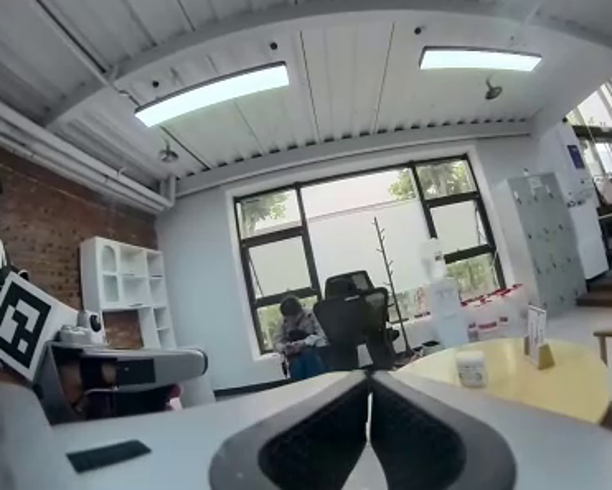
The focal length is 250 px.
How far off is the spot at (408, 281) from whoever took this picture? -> 3165 mm
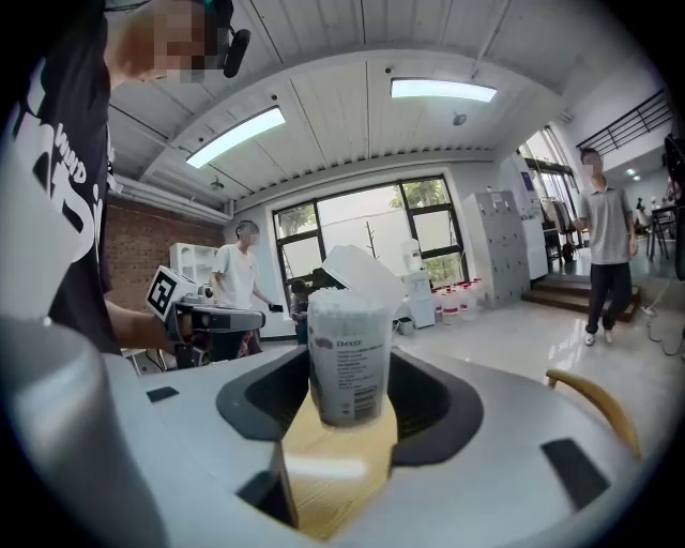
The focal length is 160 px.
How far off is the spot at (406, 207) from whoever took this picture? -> 2884 mm
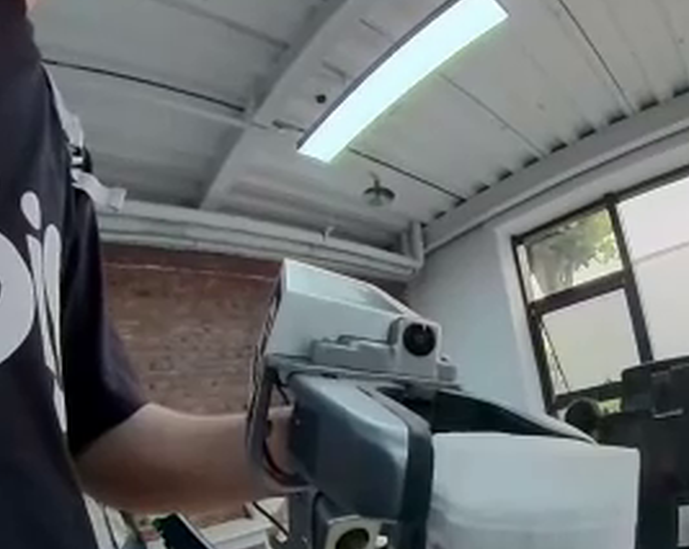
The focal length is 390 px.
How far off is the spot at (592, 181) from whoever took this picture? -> 2575 mm
